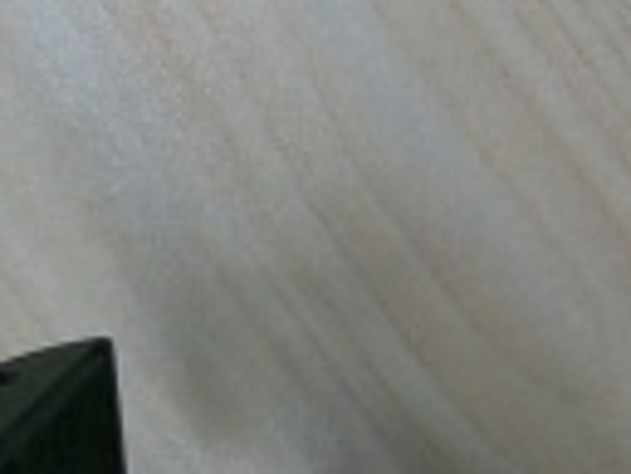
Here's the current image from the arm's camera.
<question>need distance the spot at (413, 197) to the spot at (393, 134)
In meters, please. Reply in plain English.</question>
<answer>The Euclidean distance from the spot at (413, 197) to the spot at (393, 134) measures 0.007 meters.</answer>
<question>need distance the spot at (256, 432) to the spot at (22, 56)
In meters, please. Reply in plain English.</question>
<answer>The Euclidean distance from the spot at (256, 432) to the spot at (22, 56) measures 0.047 meters.</answer>
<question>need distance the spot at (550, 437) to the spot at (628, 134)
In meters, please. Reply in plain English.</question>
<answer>The Euclidean distance from the spot at (550, 437) to the spot at (628, 134) measures 0.034 meters.</answer>
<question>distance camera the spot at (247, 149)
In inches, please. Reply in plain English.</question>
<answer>The camera is separated from the spot at (247, 149) by 4.6 inches.</answer>
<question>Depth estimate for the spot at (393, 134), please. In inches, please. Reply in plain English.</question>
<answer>Along the camera's viewing axis, the spot at (393, 134) is 4.4 inches out.</answer>
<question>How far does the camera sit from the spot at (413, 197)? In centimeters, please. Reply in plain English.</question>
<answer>Seen from the camera, the spot at (413, 197) lies at a depth of 11.2 centimeters.</answer>
